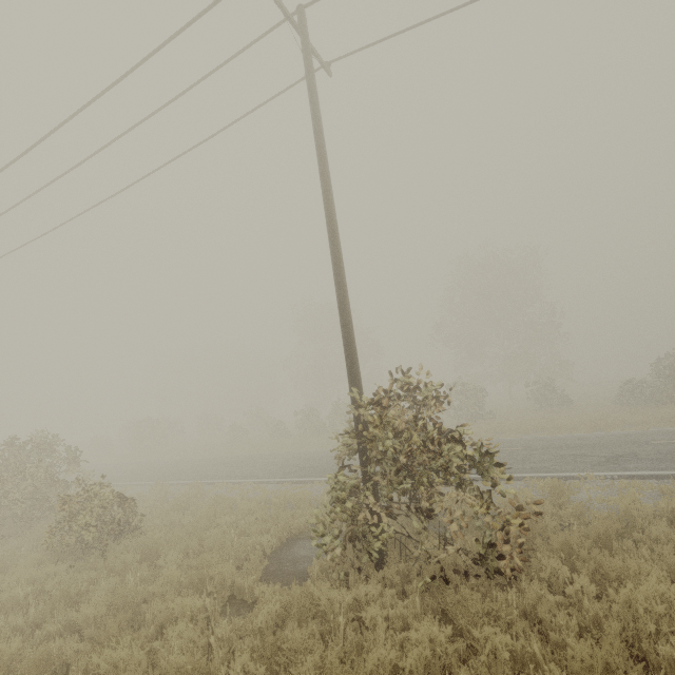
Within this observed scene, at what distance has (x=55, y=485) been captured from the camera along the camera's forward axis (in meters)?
11.8

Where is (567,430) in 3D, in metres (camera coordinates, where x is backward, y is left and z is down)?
(-17.95, -12.26, 4.97)

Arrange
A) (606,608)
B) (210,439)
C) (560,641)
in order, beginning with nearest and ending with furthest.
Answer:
1. (560,641)
2. (606,608)
3. (210,439)

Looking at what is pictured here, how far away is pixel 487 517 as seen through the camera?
572 cm

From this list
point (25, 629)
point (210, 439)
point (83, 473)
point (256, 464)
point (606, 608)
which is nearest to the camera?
point (606, 608)

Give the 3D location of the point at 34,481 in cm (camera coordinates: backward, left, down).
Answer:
(-1152, 1035, 491)

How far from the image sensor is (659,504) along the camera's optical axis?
6840mm

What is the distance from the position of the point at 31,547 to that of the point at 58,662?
282 inches

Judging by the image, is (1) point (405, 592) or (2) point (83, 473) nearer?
(1) point (405, 592)

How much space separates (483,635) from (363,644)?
162cm

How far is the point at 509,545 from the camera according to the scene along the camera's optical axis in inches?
211

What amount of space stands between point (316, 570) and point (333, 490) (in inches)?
77.7

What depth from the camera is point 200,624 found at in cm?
536

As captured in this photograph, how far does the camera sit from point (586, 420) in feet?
63.0

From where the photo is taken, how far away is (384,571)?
6.04 metres

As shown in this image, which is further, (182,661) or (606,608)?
(606,608)

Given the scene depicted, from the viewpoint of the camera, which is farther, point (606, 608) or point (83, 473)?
point (83, 473)

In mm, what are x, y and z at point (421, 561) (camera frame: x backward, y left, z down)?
(-5609, -1394, 3725)

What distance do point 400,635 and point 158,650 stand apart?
11.7 ft

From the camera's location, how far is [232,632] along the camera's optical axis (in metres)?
5.10
